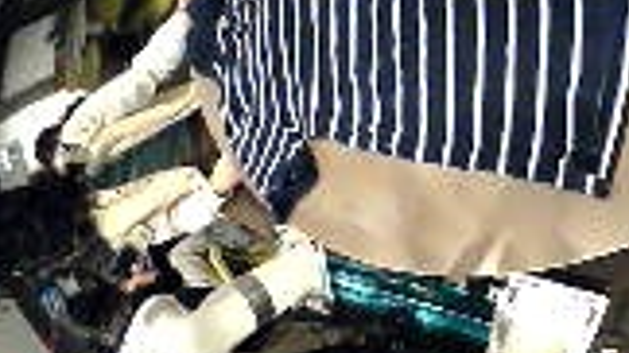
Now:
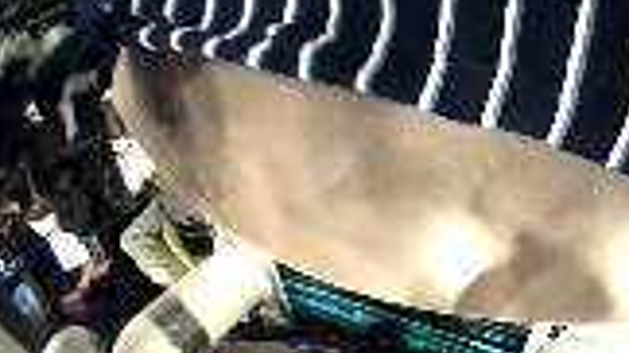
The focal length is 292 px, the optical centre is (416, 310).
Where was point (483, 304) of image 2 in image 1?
[456, 268]
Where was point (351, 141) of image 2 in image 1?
[387, 180]
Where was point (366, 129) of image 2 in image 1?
[395, 174]
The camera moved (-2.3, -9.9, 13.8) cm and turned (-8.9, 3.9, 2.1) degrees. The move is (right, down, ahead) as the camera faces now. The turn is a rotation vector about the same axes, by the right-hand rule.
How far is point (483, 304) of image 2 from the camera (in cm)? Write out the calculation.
In image 1: (456, 268)
Lens distortion: small
Without the rotation = (456, 268) rotated by (8.9, -3.9, -2.1) degrees = (434, 220)
Shift in y = 220 - 304 = -84 px
Pixels from centre = 220 - 310 = -90 px
Depth = (focal length · move down - pixels from centre · move ahead) / shift = (292 · (-9.9) - (-90) · 13.8) / (-84) = (-2890.8 - (-1242)) / (-84) = -1648.8 / (-84) = 19.6 cm
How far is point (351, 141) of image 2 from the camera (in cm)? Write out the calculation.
In image 1: (387, 180)
Lens distortion: too large to triangulate
Estimated depth ≈ 15.5 cm
